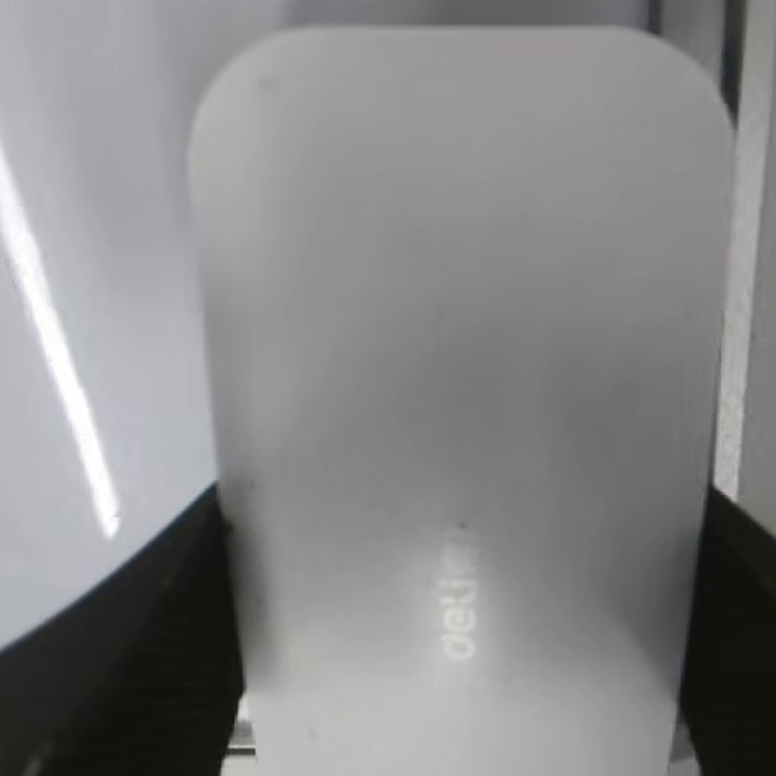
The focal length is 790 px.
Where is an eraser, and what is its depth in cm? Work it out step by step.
Position in the image: (463, 324)
Edges: (212, 401), (713, 401)
Apparent size = 713 - 212 = 501 px
Actual size ≈ 6.0 cm
Distance = focal length · actual size / apparent size = 790 · 6.0 / 501 = 9.5 cm
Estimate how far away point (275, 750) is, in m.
0.11
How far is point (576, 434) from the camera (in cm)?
9.5
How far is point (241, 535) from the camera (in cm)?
10.0
